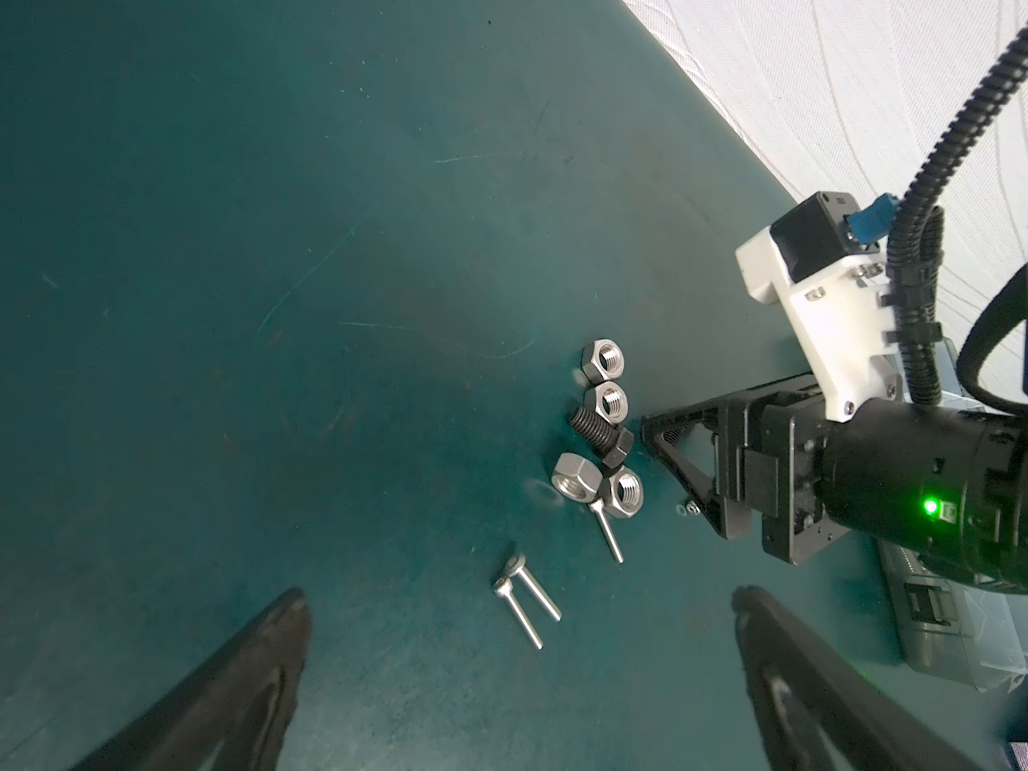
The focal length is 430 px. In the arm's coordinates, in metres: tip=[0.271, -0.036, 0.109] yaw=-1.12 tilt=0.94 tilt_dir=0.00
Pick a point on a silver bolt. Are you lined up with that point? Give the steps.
Silver bolt: at (504, 582)
Where the gripper would land if lowered straight down: (385, 586)
Offset right in the image ≈ 0.054 m
Offset up in the image ≈ -0.002 m
Image right, in the arm's axes = (cos(yaw), sin(yaw)) = (cos(-1.12), sin(-1.12)) = (0.436, -0.900)
Image up, in the arm's axes = (-sin(yaw), cos(yaw)) = (0.900, 0.436)
Move = offset right × image right + offset up × image up = 0.054 × (0.436, -0.900) + (-0.002) × (0.900, 0.436) = (0.022, -0.049) m
New position = tip + move = (0.271, -0.036) + (0.022, -0.049) = (0.293, -0.085) m
Length of the move = √(0.022² + (-0.049)²) = 0.054 m
Lined up (within 0.02 m)? 0.054 ≥ 0.02, so no
